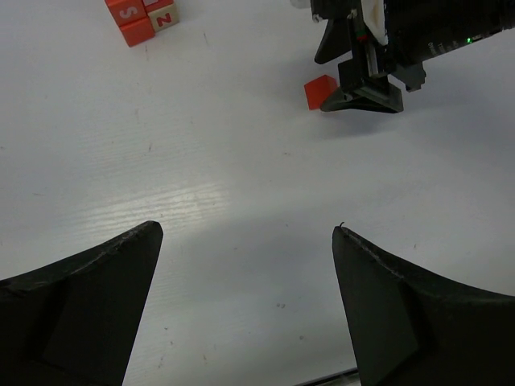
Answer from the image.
[request] If the plain red-orange block at <319, 88> were shoved sideways into the tan block at <163, 18>, which side of the plain red-orange block at <319, 88> would take the hit, right or left, as the camera sees it?
[reply] Left
[request] If the next step is backing off from the tan block at <163, 18>, which way, right or left in the camera image, should the gripper head?
[reply] Right
[request] Gripper yanks the plain red-orange block at <319, 88> sideways, camera view: which way does it go, right or left?
[reply] Left
[request] If the robot must leave behind whichever item appears nearer the bottom of the photo, which of the plain red-orange block at <319, 88> or the tan block at <163, 18> does it take?
[reply] The tan block
